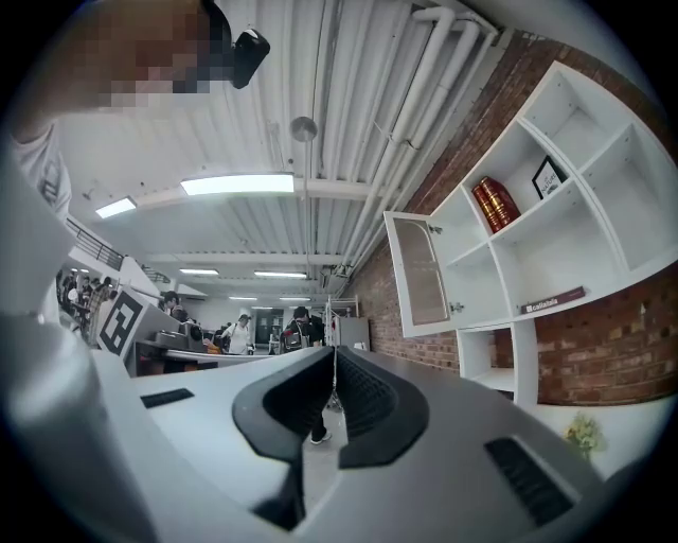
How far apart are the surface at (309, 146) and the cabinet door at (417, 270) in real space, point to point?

Approximately 1.48 metres

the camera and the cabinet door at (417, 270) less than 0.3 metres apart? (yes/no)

No

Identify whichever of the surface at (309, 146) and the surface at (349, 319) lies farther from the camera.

The surface at (349, 319)

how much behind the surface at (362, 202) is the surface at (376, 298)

Approximately 0.39 metres

